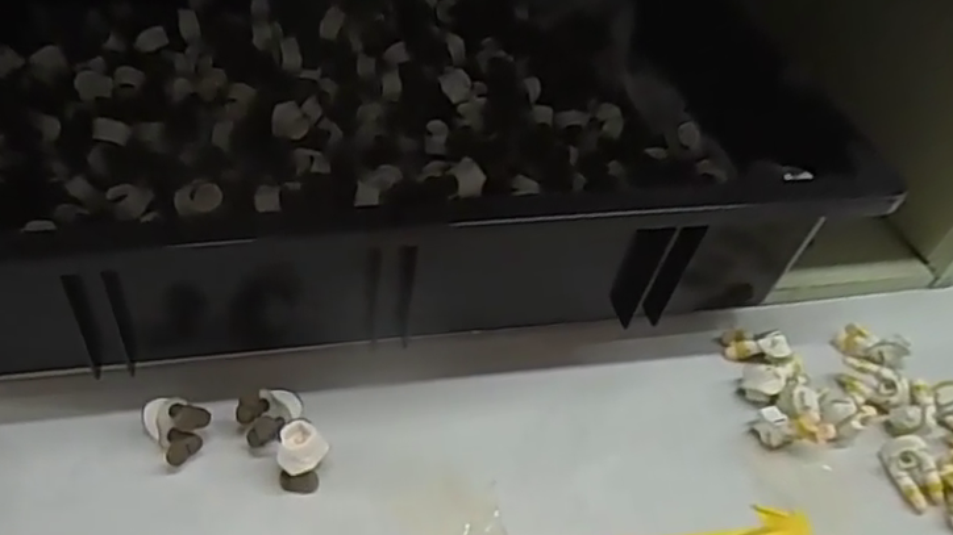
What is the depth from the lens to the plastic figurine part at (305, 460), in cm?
33.4
